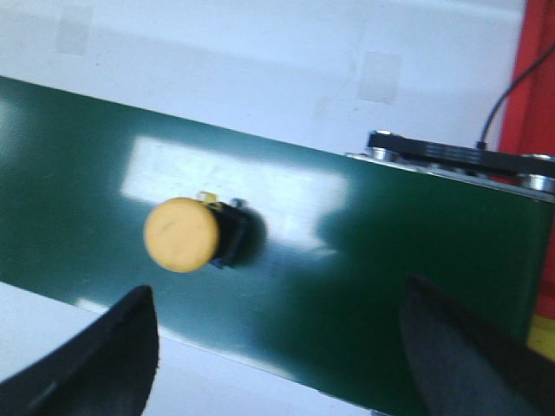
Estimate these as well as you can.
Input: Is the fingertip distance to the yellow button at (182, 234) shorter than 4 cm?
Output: no
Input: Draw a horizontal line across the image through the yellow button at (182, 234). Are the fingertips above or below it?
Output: below
